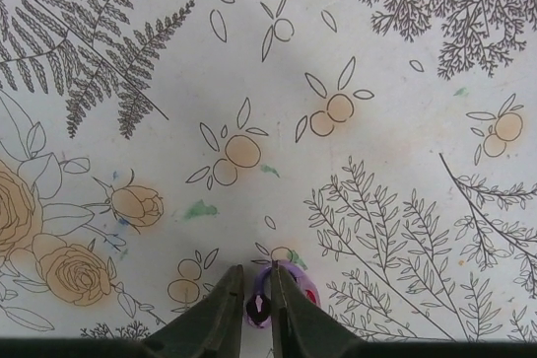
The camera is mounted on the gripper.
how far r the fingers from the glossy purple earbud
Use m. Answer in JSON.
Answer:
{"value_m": 0.012}
